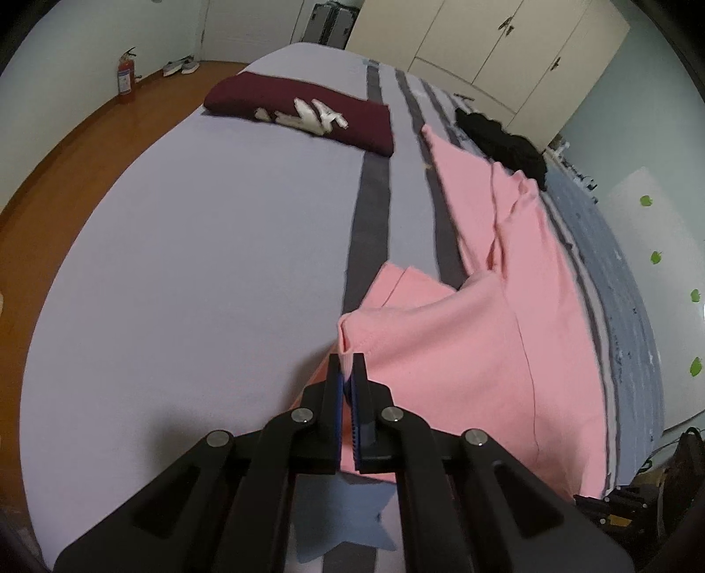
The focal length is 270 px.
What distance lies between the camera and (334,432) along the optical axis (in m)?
0.073

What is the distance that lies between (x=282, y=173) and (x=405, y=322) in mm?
229

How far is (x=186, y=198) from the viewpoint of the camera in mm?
242

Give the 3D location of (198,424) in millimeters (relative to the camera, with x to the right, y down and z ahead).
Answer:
(-106, 97, 157)

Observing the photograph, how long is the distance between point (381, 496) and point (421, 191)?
1.214 ft

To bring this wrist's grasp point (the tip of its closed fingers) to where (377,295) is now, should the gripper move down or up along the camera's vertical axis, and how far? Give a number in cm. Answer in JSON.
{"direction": "up", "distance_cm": 2.8}

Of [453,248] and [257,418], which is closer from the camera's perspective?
[257,418]

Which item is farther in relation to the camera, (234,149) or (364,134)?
(364,134)

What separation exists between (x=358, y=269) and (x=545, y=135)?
6.810ft

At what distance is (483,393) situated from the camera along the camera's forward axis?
0.208 m

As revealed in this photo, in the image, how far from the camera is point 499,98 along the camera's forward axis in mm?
1207

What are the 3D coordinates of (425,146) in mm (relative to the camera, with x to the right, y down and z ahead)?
(151, -272, 455)

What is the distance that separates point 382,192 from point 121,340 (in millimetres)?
329

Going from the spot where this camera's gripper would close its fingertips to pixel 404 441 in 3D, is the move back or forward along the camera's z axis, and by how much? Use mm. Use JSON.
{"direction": "back", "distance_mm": 65}

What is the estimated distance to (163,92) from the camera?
1075mm

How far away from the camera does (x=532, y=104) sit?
3.823 ft

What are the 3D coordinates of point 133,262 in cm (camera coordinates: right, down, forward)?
(-19.5, -2.5, 19.3)

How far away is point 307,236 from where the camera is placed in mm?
263

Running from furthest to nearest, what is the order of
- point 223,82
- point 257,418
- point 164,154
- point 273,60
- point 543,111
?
point 543,111 → point 273,60 → point 223,82 → point 164,154 → point 257,418

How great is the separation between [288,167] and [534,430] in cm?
41.7

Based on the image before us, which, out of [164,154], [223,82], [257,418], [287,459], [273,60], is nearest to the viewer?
[287,459]

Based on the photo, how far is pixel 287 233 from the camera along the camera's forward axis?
25.9cm

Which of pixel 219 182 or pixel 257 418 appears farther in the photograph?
pixel 219 182

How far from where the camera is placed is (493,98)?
122.5cm

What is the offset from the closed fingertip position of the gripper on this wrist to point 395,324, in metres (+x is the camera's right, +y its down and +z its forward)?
(0.033, -0.011, 0.049)

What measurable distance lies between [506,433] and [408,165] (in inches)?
15.22

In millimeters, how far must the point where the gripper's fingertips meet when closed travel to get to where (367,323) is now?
47
